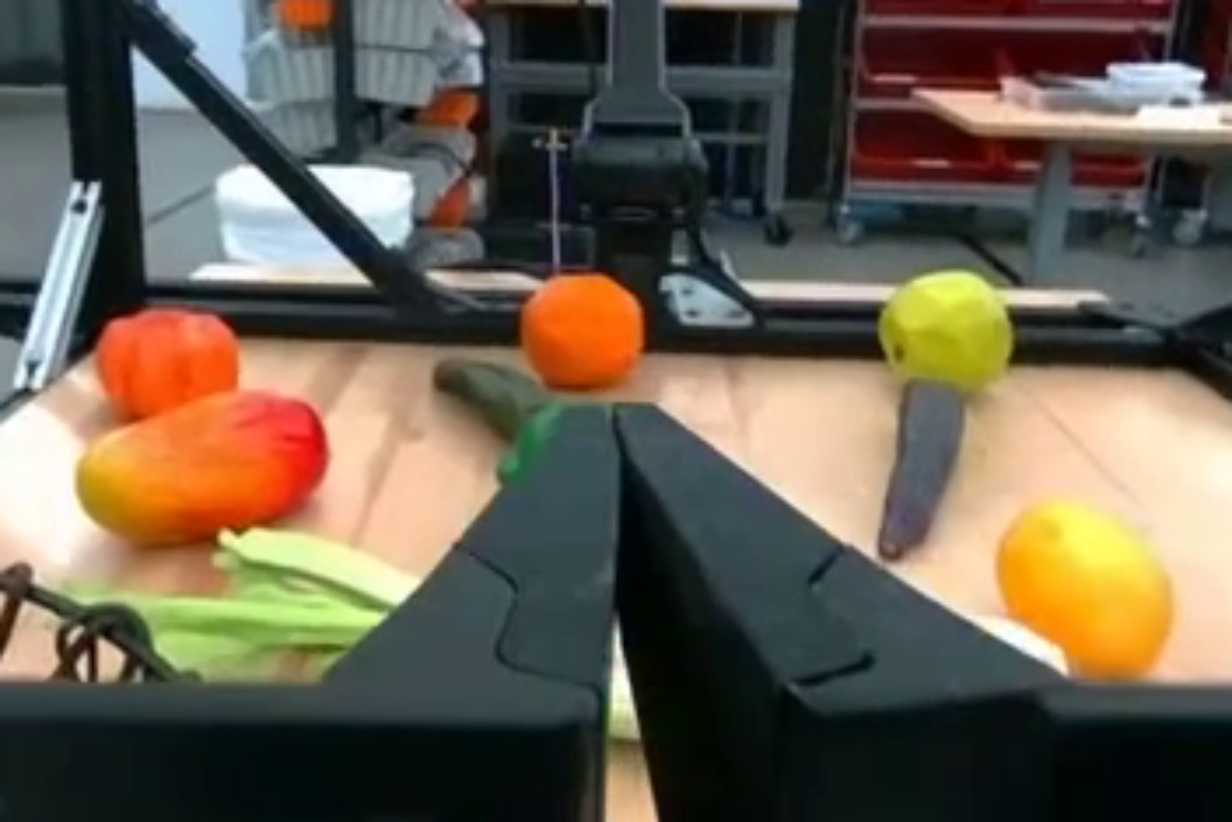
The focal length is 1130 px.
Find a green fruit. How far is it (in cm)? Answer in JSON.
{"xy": [946, 320], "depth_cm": 64.4}
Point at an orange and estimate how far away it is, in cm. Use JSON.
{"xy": [1086, 582], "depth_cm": 39.2}
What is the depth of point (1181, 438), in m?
0.61
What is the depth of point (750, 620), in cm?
6.4
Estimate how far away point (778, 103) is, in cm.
407.8
